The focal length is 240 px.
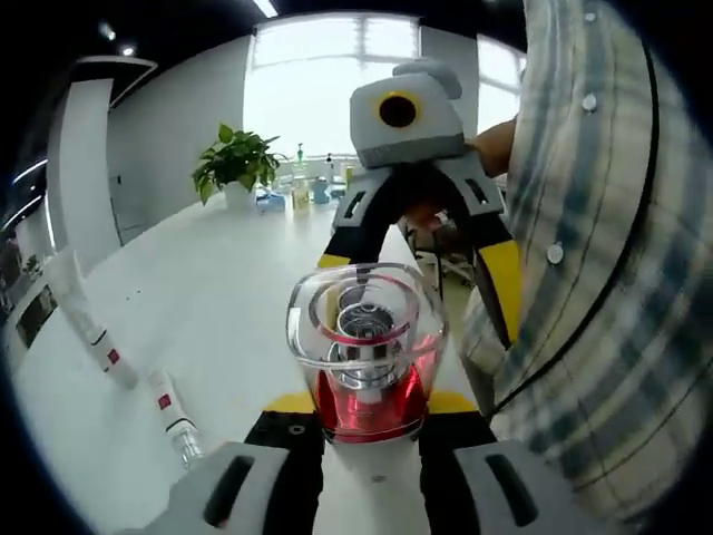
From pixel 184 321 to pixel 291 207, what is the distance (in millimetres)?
621

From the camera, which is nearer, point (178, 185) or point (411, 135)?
point (411, 135)

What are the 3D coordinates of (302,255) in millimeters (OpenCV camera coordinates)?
(-129, -53, 458)

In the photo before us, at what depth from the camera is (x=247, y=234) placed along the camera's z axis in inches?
22.45

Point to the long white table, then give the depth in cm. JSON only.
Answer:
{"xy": [223, 290], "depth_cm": 34.6}

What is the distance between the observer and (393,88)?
10.4 cm

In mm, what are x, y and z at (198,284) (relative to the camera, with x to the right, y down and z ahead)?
(-313, 5, 357)

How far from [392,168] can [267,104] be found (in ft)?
8.011

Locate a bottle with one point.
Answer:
(368, 346)

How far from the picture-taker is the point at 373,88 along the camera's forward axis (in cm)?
10.7

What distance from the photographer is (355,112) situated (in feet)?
0.395

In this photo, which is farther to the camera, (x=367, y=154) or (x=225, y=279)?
(x=225, y=279)

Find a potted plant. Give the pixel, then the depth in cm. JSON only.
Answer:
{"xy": [234, 167], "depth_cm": 72.6}

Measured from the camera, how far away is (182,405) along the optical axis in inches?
6.45

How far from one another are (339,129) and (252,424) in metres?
2.356

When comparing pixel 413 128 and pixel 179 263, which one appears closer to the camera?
pixel 413 128

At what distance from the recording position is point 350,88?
1.688 metres

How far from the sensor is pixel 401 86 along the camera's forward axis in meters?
0.103

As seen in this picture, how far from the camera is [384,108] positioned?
11.5 cm

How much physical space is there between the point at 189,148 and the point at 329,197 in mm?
2219
